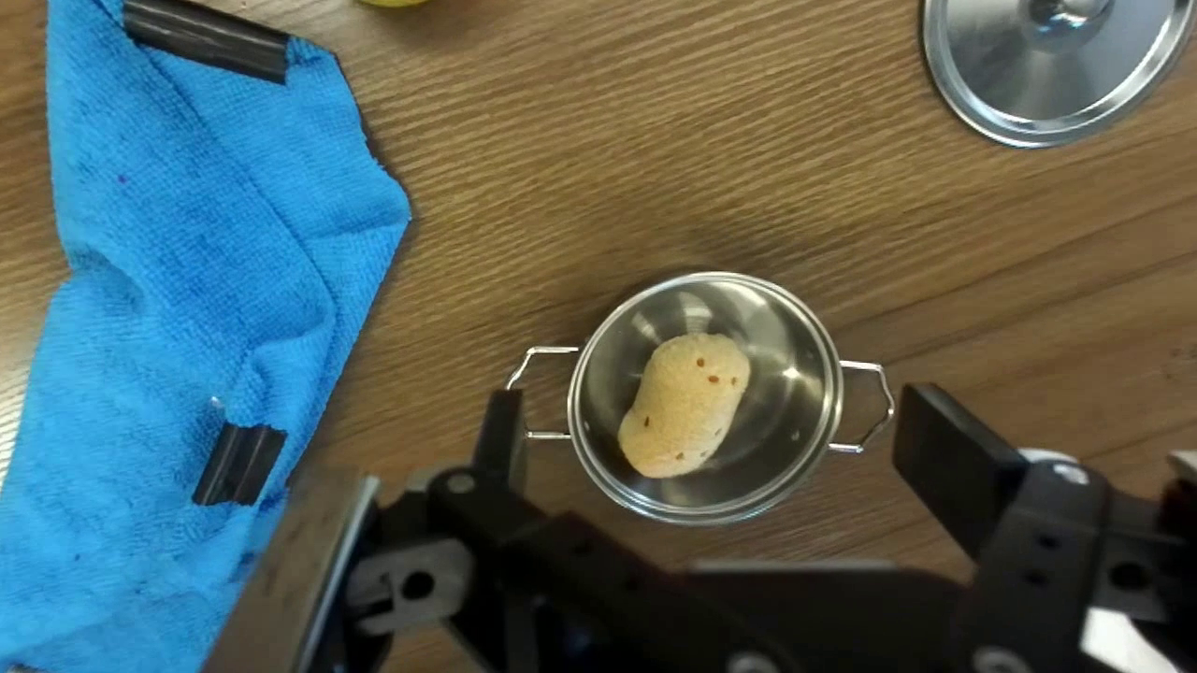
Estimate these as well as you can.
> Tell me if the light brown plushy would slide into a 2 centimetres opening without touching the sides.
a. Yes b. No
b
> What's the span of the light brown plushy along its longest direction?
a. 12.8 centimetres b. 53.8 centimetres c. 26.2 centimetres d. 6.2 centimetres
d
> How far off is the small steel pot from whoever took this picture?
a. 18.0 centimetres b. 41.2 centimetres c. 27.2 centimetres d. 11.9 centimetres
c
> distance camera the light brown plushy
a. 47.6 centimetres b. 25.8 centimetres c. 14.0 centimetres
b
